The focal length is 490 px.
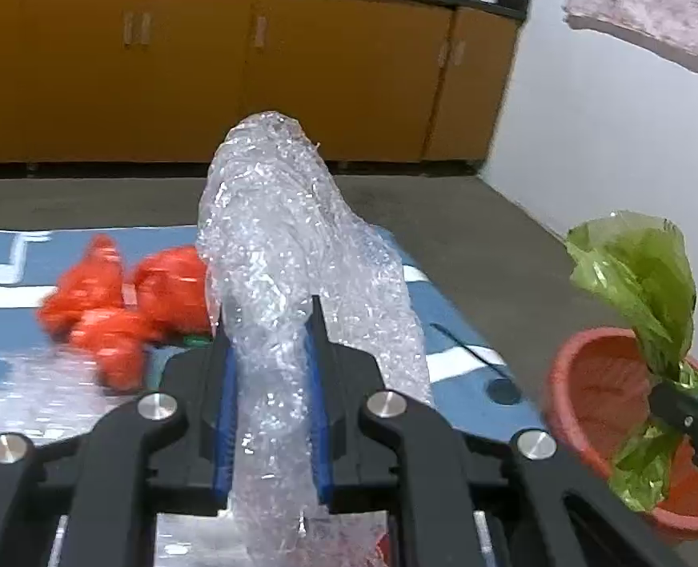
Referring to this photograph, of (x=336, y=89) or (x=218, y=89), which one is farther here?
(x=336, y=89)

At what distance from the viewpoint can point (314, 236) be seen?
0.133 meters

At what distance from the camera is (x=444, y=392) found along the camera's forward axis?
0.390 m

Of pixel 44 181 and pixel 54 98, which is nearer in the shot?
pixel 54 98

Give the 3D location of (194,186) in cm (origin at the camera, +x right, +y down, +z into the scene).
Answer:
(-52.4, -32.5, 159.4)

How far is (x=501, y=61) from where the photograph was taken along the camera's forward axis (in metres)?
1.839

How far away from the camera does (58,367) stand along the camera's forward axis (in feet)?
0.926

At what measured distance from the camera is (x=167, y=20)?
1267 mm

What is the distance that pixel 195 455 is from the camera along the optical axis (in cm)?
7.3

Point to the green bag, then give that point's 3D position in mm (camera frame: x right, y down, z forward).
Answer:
(642,287), at (157, 9, 229)

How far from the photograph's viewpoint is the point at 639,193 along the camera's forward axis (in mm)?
1450

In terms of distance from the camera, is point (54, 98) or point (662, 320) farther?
point (54, 98)

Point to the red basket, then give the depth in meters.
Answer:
[586,375], 0.515 meters

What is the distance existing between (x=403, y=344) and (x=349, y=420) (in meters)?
0.062

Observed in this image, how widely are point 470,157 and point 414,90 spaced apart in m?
0.464

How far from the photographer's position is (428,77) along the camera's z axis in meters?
1.755

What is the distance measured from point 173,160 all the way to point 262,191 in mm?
1593

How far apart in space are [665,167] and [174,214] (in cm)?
158.9

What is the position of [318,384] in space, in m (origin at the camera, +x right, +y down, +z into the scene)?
(-0.005, 0.019, 0.092)
